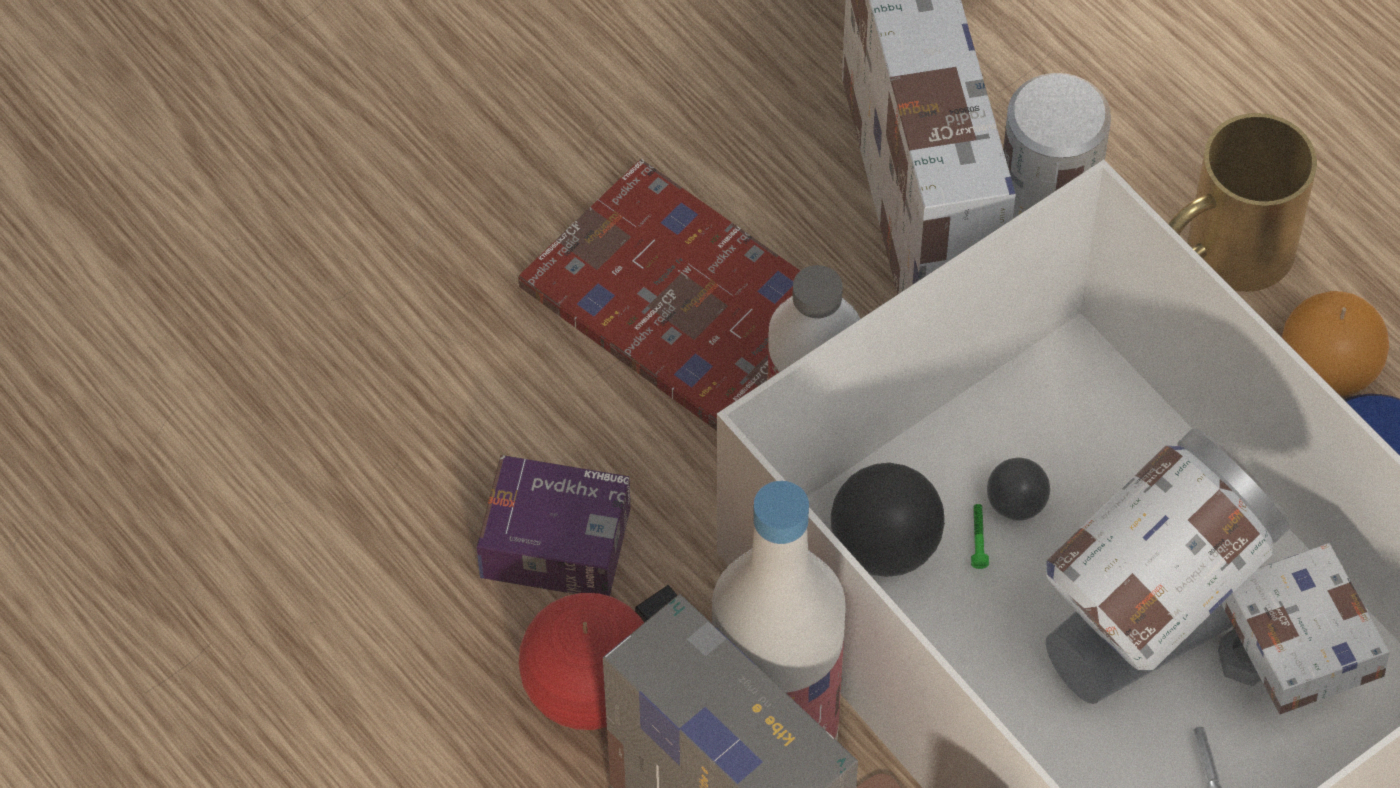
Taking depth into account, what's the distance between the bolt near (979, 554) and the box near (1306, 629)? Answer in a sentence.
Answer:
My estimate is 0.22 metres.
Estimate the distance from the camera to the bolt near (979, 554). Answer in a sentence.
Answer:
It's 2.32 metres away.
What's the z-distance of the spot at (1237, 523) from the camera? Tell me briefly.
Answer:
Depth: 2.15 metres.
